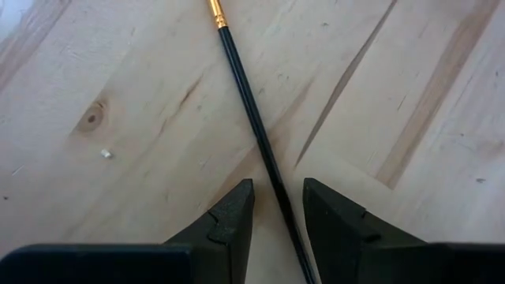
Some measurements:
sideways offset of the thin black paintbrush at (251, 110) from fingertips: 1.2 cm left
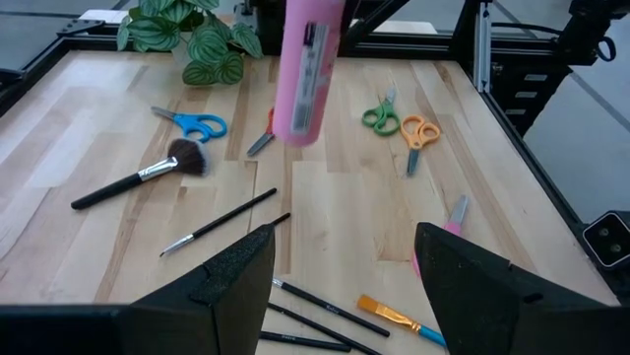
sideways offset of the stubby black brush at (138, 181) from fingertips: 22.1 cm left
